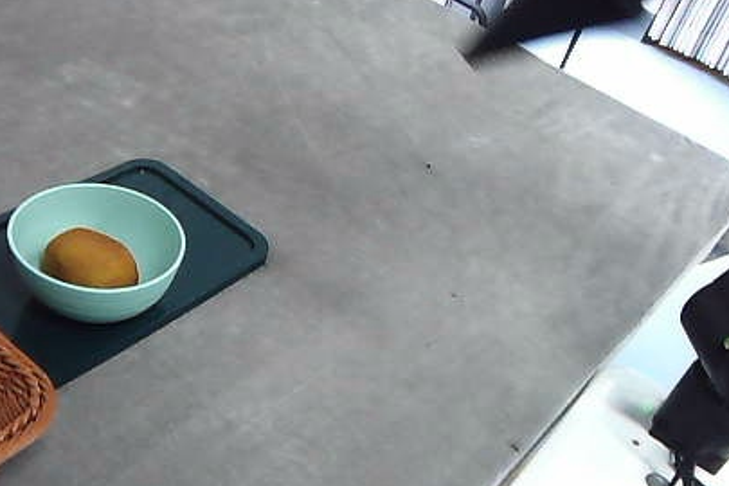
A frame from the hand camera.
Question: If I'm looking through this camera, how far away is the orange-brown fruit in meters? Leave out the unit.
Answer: 0.570

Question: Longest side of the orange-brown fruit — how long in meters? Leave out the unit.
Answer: 0.068

